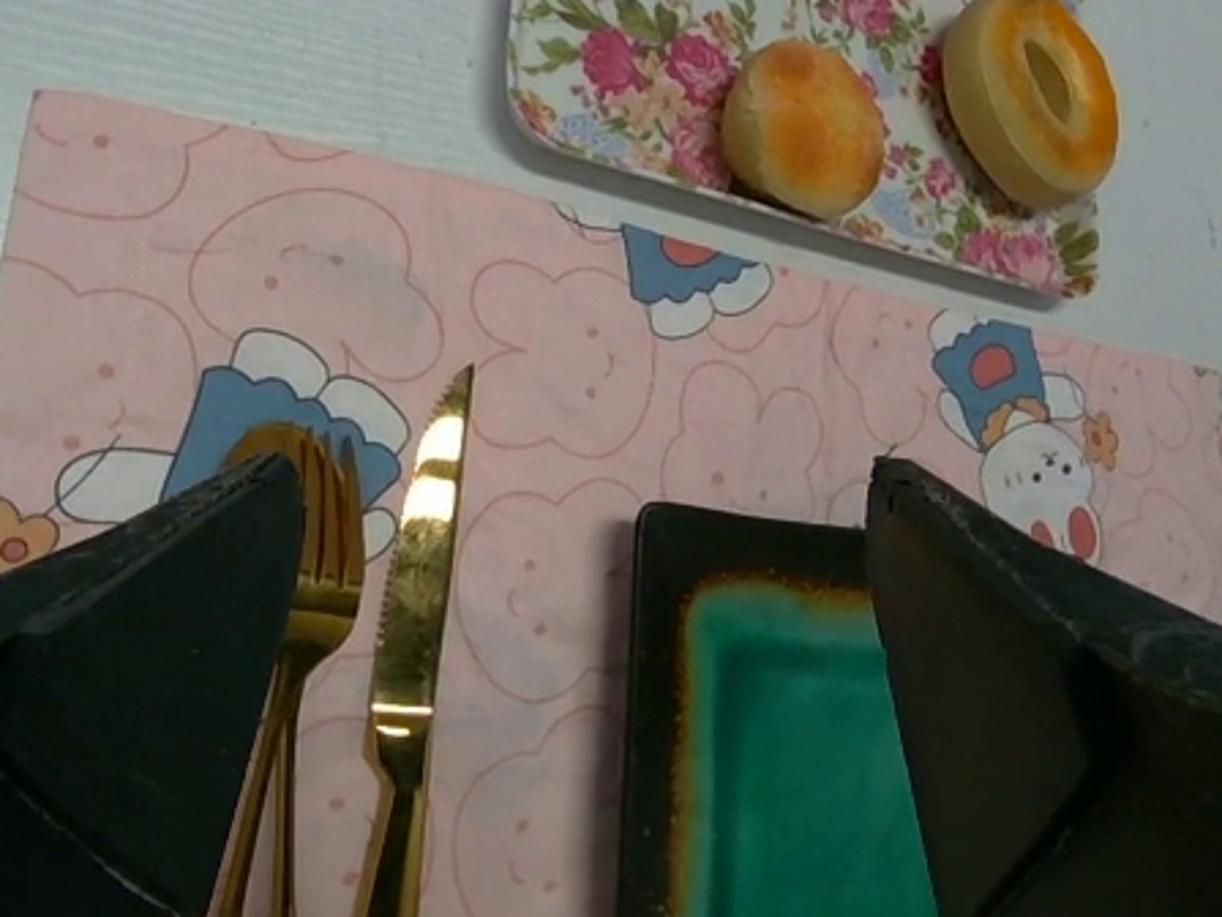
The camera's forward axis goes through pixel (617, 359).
Where in 3D space is the small bun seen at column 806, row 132, relative to the camera? Use the camera axes x right, y down, z forward and give the answer in inches. Answer: [2.7, -3.2, 15.1]
